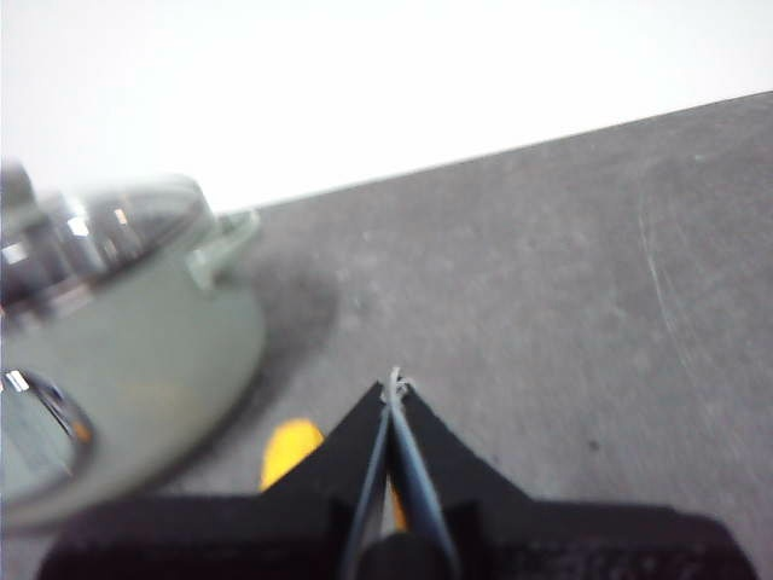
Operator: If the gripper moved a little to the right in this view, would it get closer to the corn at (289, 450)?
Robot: no
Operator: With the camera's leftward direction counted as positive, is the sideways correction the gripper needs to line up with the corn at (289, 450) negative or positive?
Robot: positive
